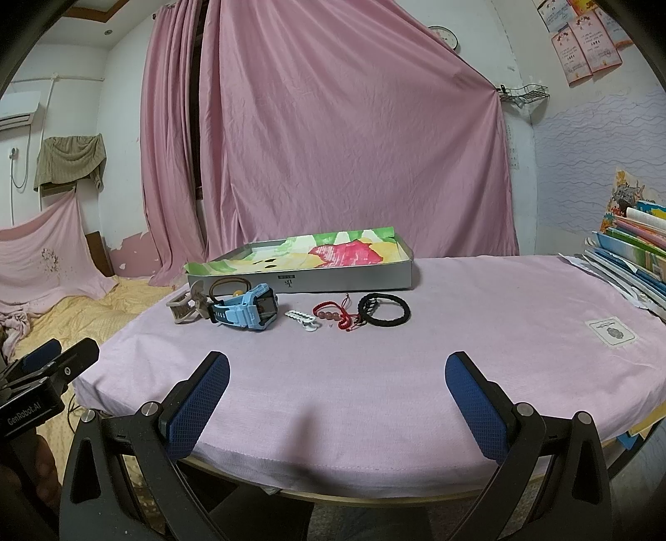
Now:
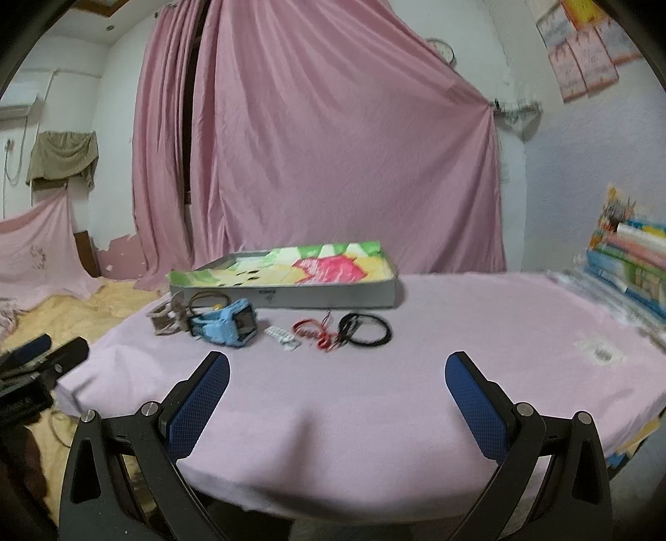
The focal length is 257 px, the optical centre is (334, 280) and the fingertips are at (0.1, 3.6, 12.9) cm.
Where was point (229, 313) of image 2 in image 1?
[251, 297]
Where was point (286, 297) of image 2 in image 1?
[305, 282]
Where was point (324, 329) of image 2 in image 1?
[344, 311]
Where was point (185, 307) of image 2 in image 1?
[205, 295]
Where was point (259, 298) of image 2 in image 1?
[279, 283]
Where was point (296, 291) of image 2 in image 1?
[315, 275]
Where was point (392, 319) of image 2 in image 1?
[409, 300]
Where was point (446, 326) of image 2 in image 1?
[462, 306]
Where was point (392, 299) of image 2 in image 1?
[409, 281]
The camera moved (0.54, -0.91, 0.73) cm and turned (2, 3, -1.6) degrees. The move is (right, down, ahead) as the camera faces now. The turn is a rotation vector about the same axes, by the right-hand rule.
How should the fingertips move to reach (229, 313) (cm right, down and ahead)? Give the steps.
In image 1: (251, 297)
Lens distortion: small
Corrected for the turn = (251, 297) rotated by (-2, -3, 1.6) degrees = (235, 304)
Shift in y = 304 − 313 = -9 px, too small to triangulate
Depth by eye ≈ 23.4 cm
Right of the camera ≈ -10.3 cm
Down from the camera ≈ 3.2 cm
Offset = (right, down, depth) − fingertips = (-10.3, 3.2, 23.4) − (0.1, 3.6, 12.9) = (-10.4, -0.4, 10.5) cm
Between the fingers? no
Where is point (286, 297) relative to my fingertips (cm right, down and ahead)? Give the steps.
In image 1: (305, 282)
Lens distortion: small
Corrected for the turn = (305, 282) rotated by (-2, -3, 1.6) degrees = (291, 290)
Shift in y = 290 − 297 = -7 px, too small to triangulate
Depth by eye ≈ 32.1 cm
Right of the camera ≈ -6.2 cm
Down from the camera ≈ 2.2 cm
Offset = (right, down, depth) − fingertips = (-6.2, 2.2, 32.1) − (0.1, 3.6, 12.9) = (-6.3, -1.4, 19.2) cm
Between the fingers? no
